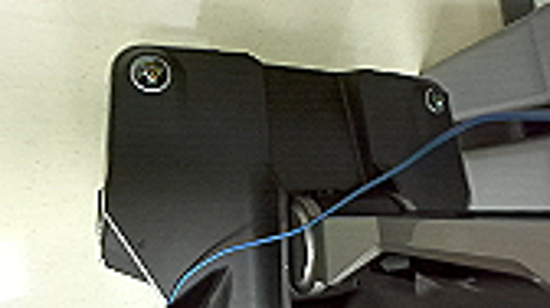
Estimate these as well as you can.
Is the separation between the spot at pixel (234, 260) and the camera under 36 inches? yes
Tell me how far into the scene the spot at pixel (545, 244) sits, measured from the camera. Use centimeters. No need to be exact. 20 centimeters
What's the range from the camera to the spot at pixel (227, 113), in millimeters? 448 millimeters
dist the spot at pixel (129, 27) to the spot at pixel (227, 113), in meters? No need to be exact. 0.43 meters
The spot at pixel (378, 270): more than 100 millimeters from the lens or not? yes
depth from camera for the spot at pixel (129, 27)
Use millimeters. 689 millimeters
